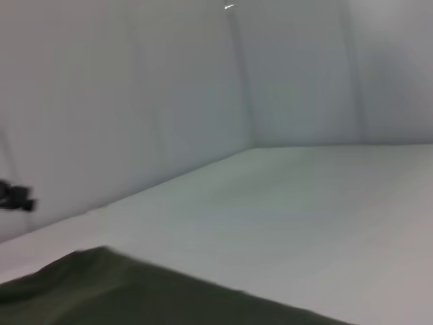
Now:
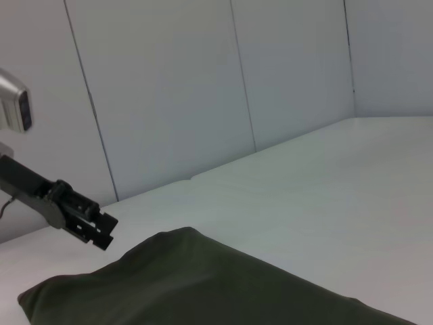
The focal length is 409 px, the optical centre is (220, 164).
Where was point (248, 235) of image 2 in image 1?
[158, 249]
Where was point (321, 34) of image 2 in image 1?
[224, 74]
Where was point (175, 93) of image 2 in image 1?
[90, 123]
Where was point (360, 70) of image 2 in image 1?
[259, 106]
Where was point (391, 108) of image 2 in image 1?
[285, 139]
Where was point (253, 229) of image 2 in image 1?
[163, 244]
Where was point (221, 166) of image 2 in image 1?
[135, 192]
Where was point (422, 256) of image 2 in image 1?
[294, 255]
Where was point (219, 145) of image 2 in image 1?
[133, 172]
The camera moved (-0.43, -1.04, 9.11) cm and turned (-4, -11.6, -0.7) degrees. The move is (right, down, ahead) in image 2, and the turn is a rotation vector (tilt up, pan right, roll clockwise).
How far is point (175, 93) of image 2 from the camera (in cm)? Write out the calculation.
Same point in image 1: (90, 123)
Lens distortion: small
Without the rotation = (90, 123) rotated by (4, 11.6, 0.7) degrees = (177, 95)
Disparity in x = 177 - 175 = 2 px, too small to triangulate
Depth ≈ 92.3 cm
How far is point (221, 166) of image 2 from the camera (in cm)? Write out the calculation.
Same point in image 1: (135, 192)
Lens distortion: small
Without the rotation = (135, 192) rotated by (4, 11.6, 0.7) degrees = (219, 163)
Disparity in y = 163 - 166 = -3 px, too small to triangulate
Depth ≈ 97.8 cm
